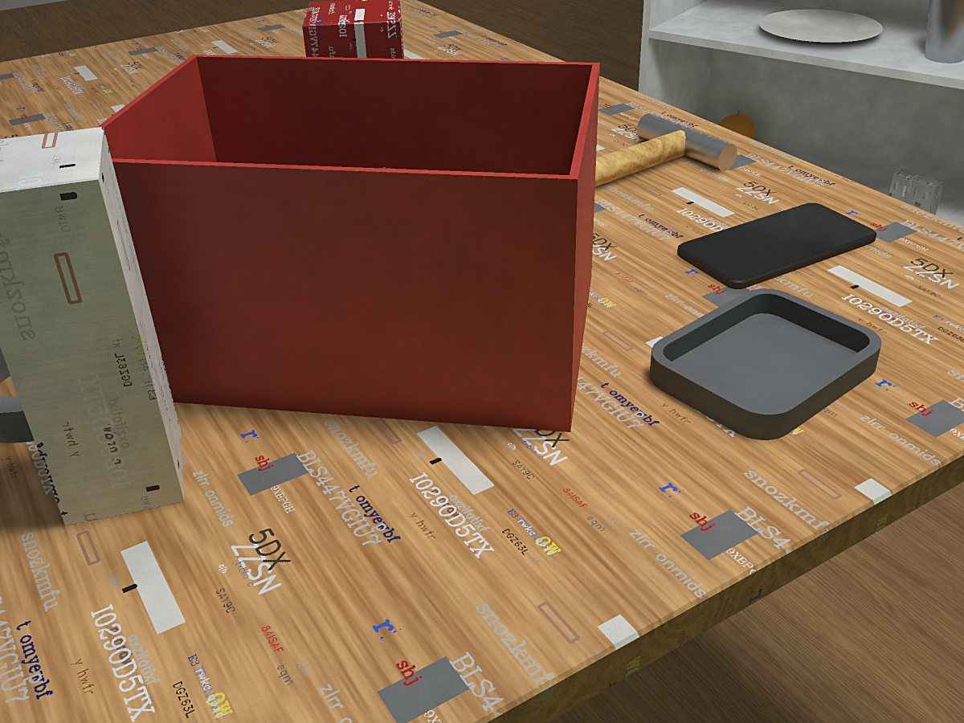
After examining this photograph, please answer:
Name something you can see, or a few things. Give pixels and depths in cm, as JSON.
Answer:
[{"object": "phone", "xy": [775, 245], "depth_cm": 79.2}, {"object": "box", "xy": [83, 330], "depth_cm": 49.3}]

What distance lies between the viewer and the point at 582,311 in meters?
0.66

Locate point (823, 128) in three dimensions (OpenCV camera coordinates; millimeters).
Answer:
(698, -478, 1999)

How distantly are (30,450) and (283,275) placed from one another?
200mm

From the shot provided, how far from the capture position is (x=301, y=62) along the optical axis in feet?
2.32

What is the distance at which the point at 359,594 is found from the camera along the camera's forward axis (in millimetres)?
506

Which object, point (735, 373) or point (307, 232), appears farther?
point (735, 373)

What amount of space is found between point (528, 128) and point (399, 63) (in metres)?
0.10

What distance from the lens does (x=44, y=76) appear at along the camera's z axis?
1244 millimetres

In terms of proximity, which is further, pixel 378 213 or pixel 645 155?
pixel 645 155

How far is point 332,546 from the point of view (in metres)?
0.54

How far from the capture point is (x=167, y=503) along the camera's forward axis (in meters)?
0.56

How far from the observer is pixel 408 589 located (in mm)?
507

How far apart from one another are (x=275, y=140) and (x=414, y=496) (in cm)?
32.8

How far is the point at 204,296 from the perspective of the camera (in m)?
0.60

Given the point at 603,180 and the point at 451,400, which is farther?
the point at 603,180

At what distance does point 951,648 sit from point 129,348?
1.27 meters

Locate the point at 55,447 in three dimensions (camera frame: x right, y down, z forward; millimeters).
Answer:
(-229, 46, 524)
